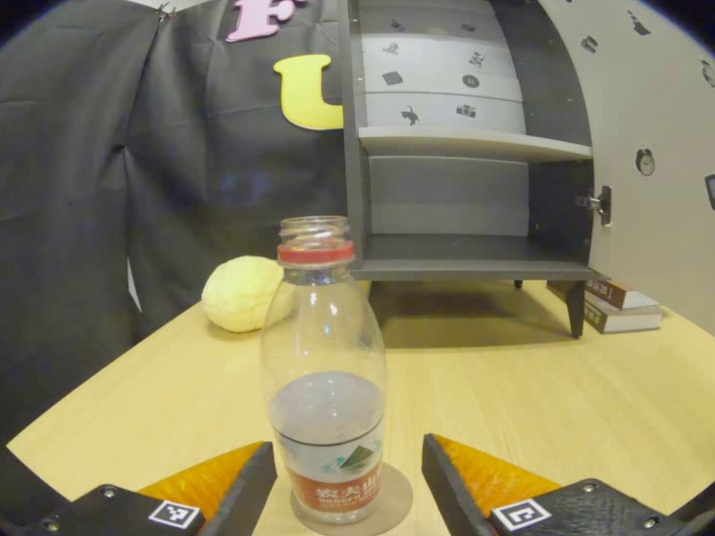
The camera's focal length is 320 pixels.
| camera-nearest of the round coaster at (x=396, y=513) and the point at (x=354, y=160) | The round coaster at (x=396, y=513). |
| camera-nearest of the grey cabinet at (x=460, y=256) and the point at (x=162, y=467) | The point at (x=162, y=467). |
| camera-nearest of the point at (x=550, y=219) and the cabinet leg at (x=577, y=309) | The cabinet leg at (x=577, y=309). |
| camera-nearest of the point at (x=281, y=340) and the point at (x=450, y=272) | The point at (x=281, y=340). |
